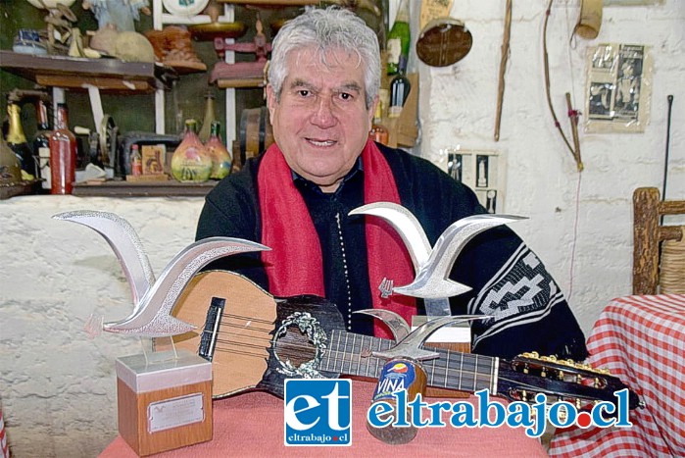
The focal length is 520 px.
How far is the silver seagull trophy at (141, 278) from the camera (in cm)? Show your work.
Endpoints: (66, 212), (260, 251)
Actual span ≈ 31.4 cm
Span in pixels = √((260 − 66)² + (251 − 212)²) = 198 px
Depth = focal length × actual span / span in pixels = 520 × 31.4 / 198 = 82.5 cm
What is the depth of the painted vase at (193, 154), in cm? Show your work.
Endpoints: (192, 119), (191, 182)
Actual span ≈ 23.2 cm
Span in pixels = √((192 − 191)² + (182 − 119)²) = 63 px
Depth = focal length × actual span / span in pixels = 520 × 23.2 / 63 = 191.5 cm
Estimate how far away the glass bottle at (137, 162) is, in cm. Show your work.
Endpoints: (135, 144), (137, 176)
Actual span ≈ 12.4 cm
Span in pixels = √((137 − 135)² + (176 − 144)²) = 32 px
Depth = focal length × actual span / span in pixels = 520 × 12.4 / 32 = 201.5 cm
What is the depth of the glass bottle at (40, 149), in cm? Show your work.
Endpoints: (43, 99), (42, 188)
Actual span ≈ 33.8 cm
Span in pixels = √((43 − 42)² + (188 − 99)²) = 89 px
Depth = focal length × actual span / span in pixels = 520 × 33.8 / 89 = 197.5 cm
